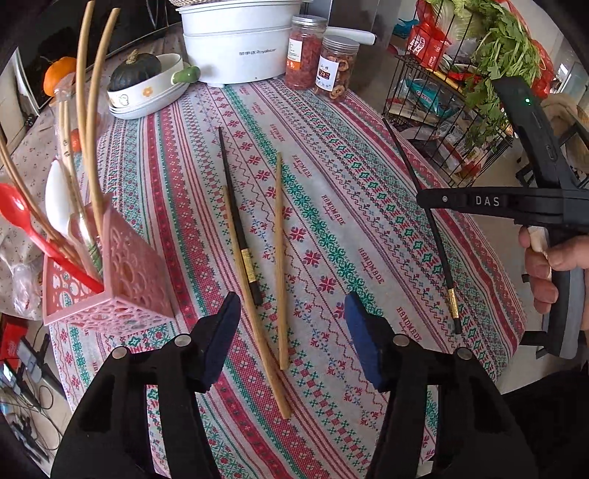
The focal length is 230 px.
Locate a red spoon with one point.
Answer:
[22, 217]

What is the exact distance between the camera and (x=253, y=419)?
14.5 cm

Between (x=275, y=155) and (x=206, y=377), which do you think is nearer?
(x=206, y=377)

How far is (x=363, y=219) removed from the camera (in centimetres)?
23.9

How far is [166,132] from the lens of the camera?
27.9cm

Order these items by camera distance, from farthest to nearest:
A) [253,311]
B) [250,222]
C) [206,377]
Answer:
[250,222], [253,311], [206,377]

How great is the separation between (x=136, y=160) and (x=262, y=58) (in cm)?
26.4

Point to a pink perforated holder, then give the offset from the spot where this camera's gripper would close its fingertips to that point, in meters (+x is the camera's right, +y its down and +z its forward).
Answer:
[124, 279], offset (-0.105, -0.011, -0.020)

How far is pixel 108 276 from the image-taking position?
0.091 m

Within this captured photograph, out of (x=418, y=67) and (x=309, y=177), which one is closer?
(x=309, y=177)

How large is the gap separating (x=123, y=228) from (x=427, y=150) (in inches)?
22.60

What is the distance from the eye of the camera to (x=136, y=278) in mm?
131

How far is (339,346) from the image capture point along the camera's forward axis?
0.179 m

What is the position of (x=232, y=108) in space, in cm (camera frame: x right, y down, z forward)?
(-9.9, -21.3, 31.1)

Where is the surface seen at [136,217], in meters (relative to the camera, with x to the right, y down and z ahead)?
(-0.182, -0.027, 0.216)

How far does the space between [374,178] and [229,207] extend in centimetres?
17.8

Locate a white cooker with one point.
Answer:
[235,44]

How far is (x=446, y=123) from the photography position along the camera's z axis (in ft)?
1.161

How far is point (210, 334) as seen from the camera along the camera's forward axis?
0.259ft

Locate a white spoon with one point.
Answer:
(57,195)

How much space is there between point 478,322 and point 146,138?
1.699 feet
